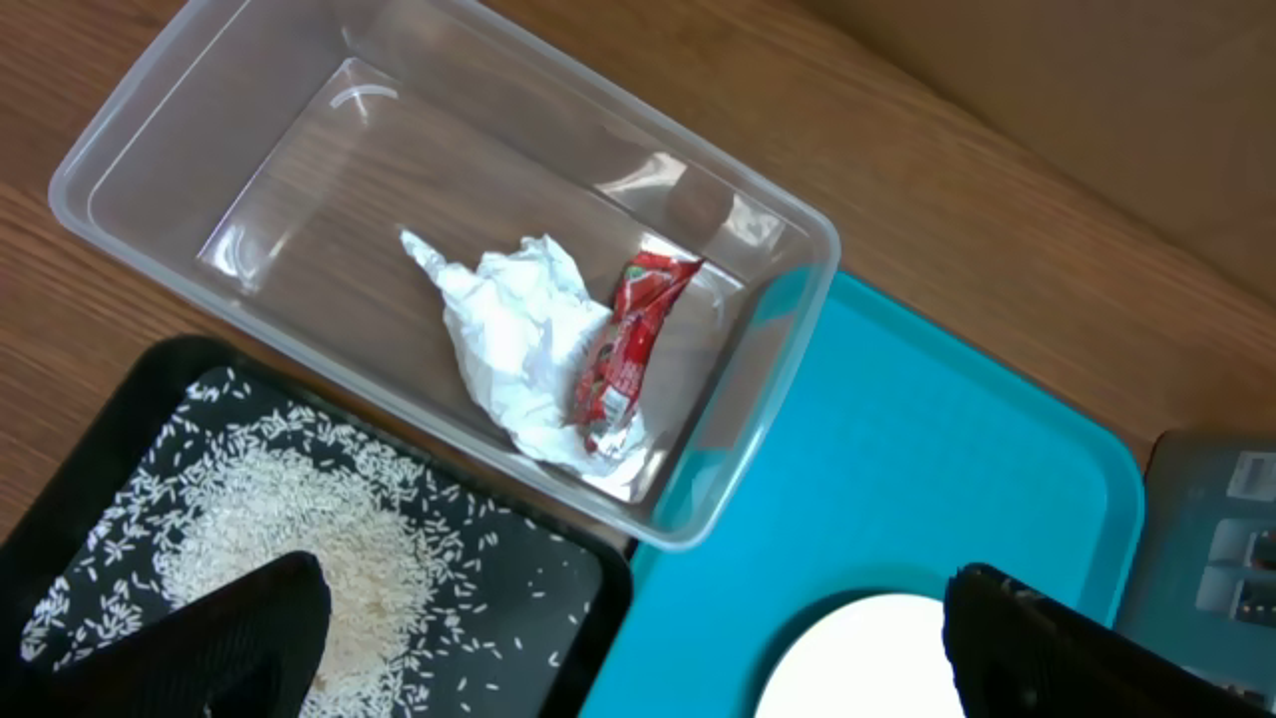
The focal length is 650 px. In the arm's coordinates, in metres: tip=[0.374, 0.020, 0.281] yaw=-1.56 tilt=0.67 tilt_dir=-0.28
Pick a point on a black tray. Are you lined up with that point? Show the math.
Black tray: pixel (46, 539)
Where the gripper would land if lowered vertically: (527, 509)
Offset right in the picture: about -0.232 m
Offset up in the picture: about -0.014 m
Picture right, in the arm's axes = (cos(yaw), sin(yaw)) = (cos(-1.56), sin(-1.56)) = (0.011, -1.000)
Picture up, in the arm's axes = (-sin(yaw), cos(yaw)) = (1.000, 0.011)
Move = offset right * picture right + offset up * picture up = -0.232 * (0.011, -1.000) + (-0.014) * (1.000, 0.011) = (-0.017, 0.232) m
Goal = tip + move = (0.374, 0.020) + (-0.017, 0.232) = (0.357, 0.252) m
Length of the move = sqrt((-0.017)^2 + 0.232^2) = 0.233 m
Lined up (within 0.02 m)? 0.233 >= 0.02, so no
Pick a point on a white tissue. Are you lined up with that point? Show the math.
White tissue: pixel (525, 318)
Where the gripper would land if lowered vertically: (527, 509)
Offset right in the picture: about -0.007 m
Offset up in the picture: about 0.101 m
Picture right, in the arm's axes = (cos(yaw), sin(yaw)) = (cos(-1.56), sin(-1.56)) = (0.011, -1.000)
Picture up, in the arm's axes = (-sin(yaw), cos(yaw)) = (1.000, 0.011)
Move = offset right * picture right + offset up * picture up = -0.007 * (0.011, -1.000) + 0.101 * (1.000, 0.011) = (0.101, 0.008) m
Goal = tip + move = (0.374, 0.020) + (0.101, 0.008) = (0.475, 0.028) m
Length of the move = sqrt(0.101^2 + 0.008^2) = 0.101 m
Lined up (within 0.02 m)? 0.101 >= 0.02, so no
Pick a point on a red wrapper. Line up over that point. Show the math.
Red wrapper: pixel (658, 276)
Where the gripper would land if lowered vertically: (527, 509)
Offset right in the picture: about 0.072 m
Offset up in the picture: about 0.138 m
Picture right, in the arm's axes = (cos(yaw), sin(yaw)) = (cos(-1.56), sin(-1.56)) = (0.011, -1.000)
Picture up, in the arm's axes = (-sin(yaw), cos(yaw)) = (1.000, 0.011)
Move = offset right * picture right + offset up * picture up = 0.072 * (0.011, -1.000) + 0.138 * (1.000, 0.011) = (0.139, -0.070) m
Goal = tip + move = (0.374, 0.020) + (0.139, -0.070) = (0.513, -0.050) m
Length of the move = sqrt(0.139^2 + (-0.070)^2) = 0.156 m
Lined up already (within 0.02 m)? 0.156 >= 0.02, so no
